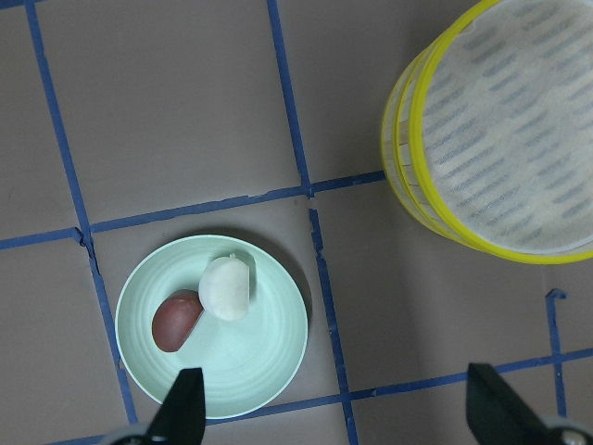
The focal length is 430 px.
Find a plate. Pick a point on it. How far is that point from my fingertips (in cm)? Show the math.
Where the fingertips would meet: at (332, 378), depth ≈ 16.0 cm
Plate: at (247, 357), depth ≈ 47.7 cm
Ahead = object depth − fingertip depth = 47.7 − 16.0 = 31.7 cm
Right of the fingertips ≈ -6.9 cm
Down from the fingertips ≈ 9.0 cm
Distance = √(ahead² + right² + down²) = √(31.7² + (-6.9)² + 9.0²) = 33.7 cm
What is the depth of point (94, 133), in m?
0.448
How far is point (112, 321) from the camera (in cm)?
47.5
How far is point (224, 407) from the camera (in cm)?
46.8
